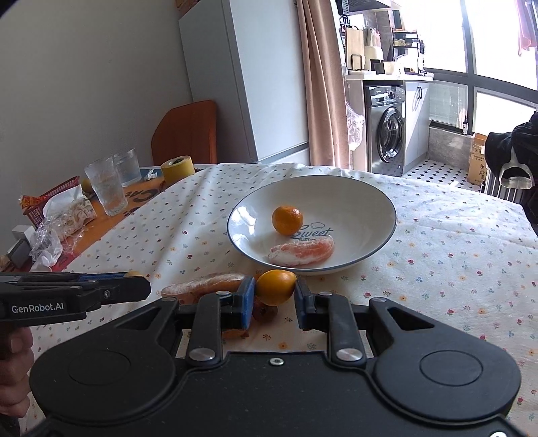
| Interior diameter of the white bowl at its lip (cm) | 19.4 |
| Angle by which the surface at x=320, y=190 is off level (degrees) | 36 |
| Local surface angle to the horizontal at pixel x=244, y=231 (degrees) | 45 |
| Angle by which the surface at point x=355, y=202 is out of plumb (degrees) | 55 |
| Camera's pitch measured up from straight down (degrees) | 58 |
